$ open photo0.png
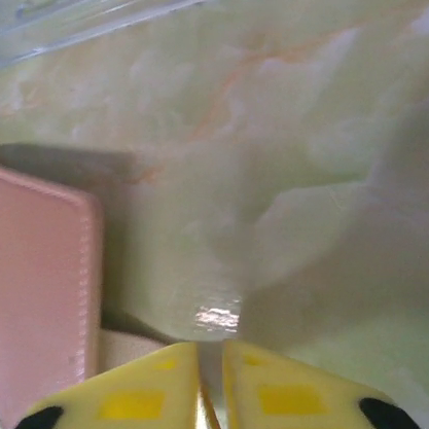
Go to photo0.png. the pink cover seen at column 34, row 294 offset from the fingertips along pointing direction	3 centimetres
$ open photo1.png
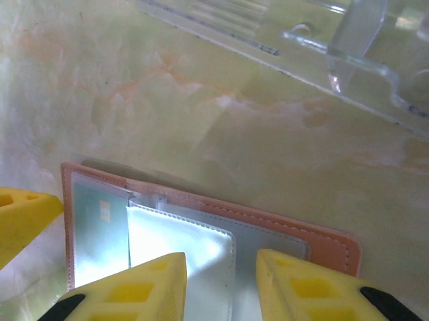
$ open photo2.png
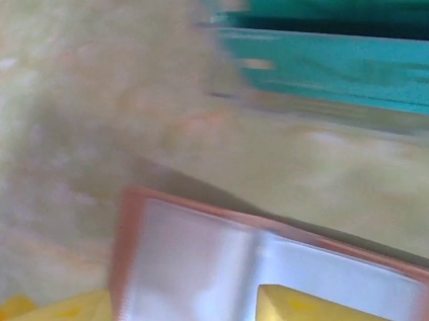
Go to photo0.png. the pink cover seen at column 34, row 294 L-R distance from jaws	left 5 centimetres
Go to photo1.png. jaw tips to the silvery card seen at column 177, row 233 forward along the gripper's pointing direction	2 centimetres
